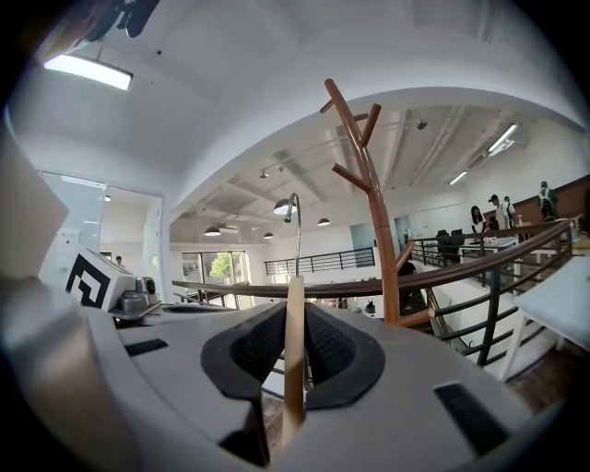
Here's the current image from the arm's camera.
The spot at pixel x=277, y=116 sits 1.12 m from the camera.
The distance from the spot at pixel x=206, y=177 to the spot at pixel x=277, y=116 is 1.17 m.
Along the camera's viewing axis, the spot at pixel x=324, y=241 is 7.42 m out.
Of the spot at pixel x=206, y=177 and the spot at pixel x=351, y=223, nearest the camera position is the spot at pixel x=206, y=177.
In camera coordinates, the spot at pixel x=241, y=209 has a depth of 6.37 m.
